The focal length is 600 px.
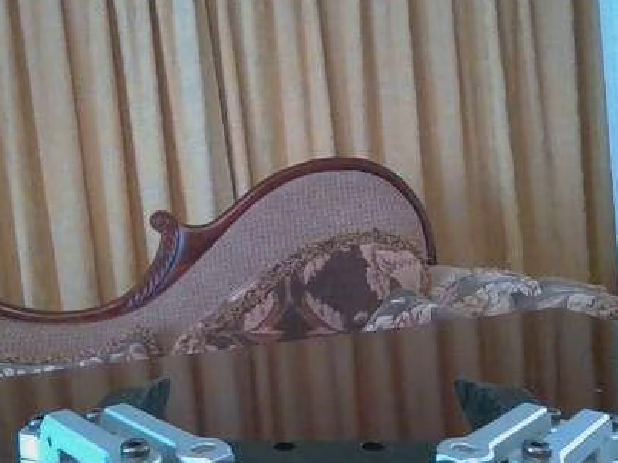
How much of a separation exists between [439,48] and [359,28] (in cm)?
33.1

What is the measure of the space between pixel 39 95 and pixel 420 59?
4.820 feet

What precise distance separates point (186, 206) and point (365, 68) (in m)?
0.892

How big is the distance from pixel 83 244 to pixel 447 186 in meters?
1.433

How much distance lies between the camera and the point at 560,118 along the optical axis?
252.8 cm

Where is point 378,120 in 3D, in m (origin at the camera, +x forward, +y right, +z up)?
(2.419, 0.273, 0.442)

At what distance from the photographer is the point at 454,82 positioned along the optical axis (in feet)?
8.009

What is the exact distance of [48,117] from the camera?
217.5cm

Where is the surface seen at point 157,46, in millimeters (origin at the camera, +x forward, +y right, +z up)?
(2214, -561, 683)

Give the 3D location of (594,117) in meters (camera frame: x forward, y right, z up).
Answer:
(2.517, 1.170, 0.469)

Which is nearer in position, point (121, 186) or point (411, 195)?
point (411, 195)

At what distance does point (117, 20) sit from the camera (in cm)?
220.8

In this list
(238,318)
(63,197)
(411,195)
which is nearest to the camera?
(238,318)

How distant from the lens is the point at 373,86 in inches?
94.97

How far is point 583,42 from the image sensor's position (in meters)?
2.507

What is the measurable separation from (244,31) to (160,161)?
597 mm

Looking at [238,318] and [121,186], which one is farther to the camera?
[121,186]

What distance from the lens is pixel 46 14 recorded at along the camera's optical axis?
2.167 m

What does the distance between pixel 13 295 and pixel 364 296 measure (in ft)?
4.554

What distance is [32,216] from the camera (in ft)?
7.146

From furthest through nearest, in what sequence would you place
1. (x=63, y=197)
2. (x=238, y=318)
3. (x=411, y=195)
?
(x=63, y=197), (x=411, y=195), (x=238, y=318)

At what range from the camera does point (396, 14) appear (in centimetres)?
240.4

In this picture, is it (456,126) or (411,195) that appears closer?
(411,195)
